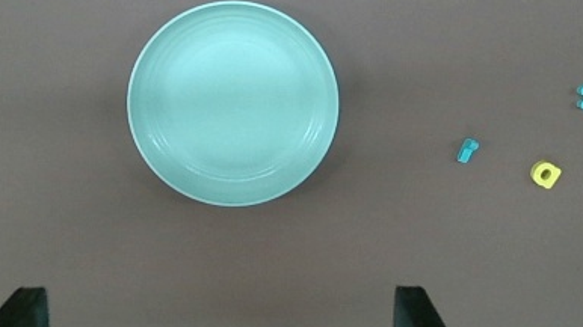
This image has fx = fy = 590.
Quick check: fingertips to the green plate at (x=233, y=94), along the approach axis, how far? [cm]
Around 40.9 centimeters to go.
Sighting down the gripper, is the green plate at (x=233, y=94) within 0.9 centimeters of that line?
no
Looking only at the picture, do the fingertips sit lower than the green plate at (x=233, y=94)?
Yes.
